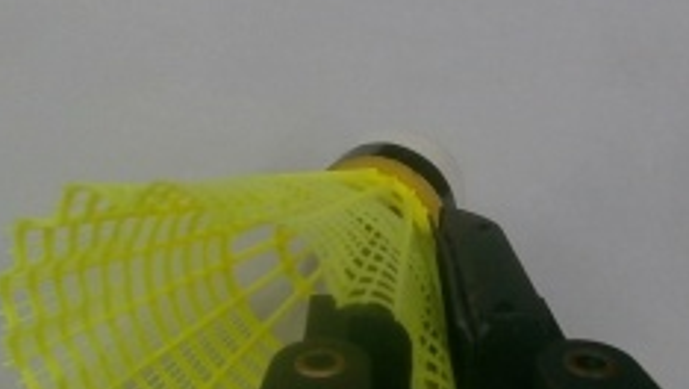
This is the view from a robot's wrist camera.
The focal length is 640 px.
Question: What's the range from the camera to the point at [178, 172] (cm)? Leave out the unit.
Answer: 14.2

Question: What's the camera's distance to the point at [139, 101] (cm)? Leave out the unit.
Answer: 14.9

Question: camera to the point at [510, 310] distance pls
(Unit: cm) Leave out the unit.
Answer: 7.5

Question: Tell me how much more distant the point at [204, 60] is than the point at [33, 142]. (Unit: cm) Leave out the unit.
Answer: 2.8

